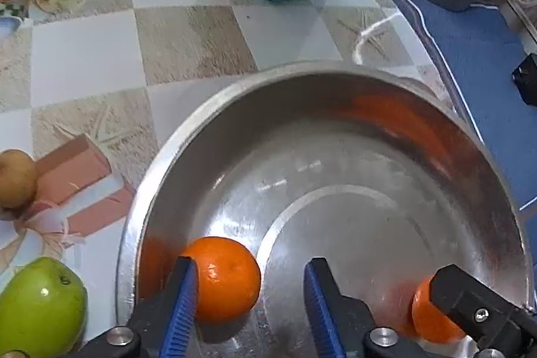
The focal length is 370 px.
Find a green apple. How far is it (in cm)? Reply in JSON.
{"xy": [38, 307], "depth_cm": 11.7}
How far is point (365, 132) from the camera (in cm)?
21.5
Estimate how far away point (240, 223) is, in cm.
18.1
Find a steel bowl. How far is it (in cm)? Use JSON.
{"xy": [468, 168], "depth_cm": 20.6}
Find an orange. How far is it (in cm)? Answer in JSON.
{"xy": [226, 278], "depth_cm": 14.1}
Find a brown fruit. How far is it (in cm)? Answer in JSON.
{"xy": [12, 179], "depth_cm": 14.1}
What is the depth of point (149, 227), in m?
0.141
